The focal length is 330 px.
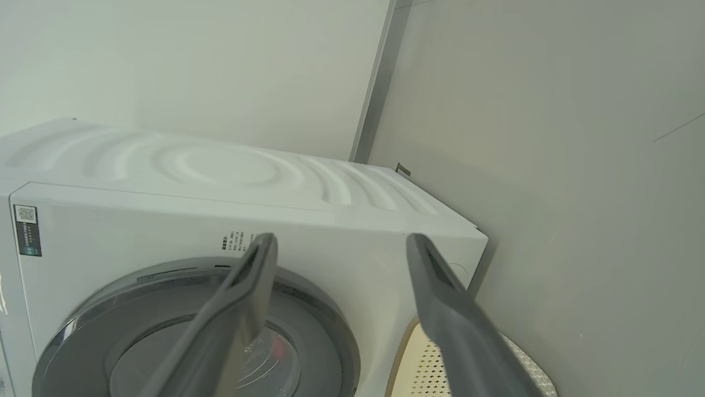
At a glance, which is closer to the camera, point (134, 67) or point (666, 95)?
point (666, 95)

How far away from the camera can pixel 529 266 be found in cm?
54.7

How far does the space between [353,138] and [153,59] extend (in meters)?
0.577

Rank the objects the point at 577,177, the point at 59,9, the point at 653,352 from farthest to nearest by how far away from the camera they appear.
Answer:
the point at 59,9
the point at 577,177
the point at 653,352

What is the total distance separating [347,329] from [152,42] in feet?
2.809

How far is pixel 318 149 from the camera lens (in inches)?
40.82

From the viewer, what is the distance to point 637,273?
395 mm

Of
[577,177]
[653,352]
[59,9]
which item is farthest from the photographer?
[59,9]

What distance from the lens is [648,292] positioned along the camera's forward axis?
1.243 feet

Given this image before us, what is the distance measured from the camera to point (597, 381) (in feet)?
1.317

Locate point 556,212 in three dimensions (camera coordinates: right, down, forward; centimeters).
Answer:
(30.9, 2.2, 52.2)

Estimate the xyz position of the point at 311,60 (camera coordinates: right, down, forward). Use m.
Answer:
(-0.115, -0.376, 0.951)

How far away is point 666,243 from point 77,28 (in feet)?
3.931

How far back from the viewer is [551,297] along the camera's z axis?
495 mm

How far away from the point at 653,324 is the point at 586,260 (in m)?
0.113

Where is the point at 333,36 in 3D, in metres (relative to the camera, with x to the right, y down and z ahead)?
(-0.055, -0.434, 0.944)

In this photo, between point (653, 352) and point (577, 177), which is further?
point (577, 177)

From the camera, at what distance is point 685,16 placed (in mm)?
402

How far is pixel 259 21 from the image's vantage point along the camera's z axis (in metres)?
0.889

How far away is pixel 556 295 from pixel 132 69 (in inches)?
41.47

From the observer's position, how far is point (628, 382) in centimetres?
36.9

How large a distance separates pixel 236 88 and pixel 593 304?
917mm
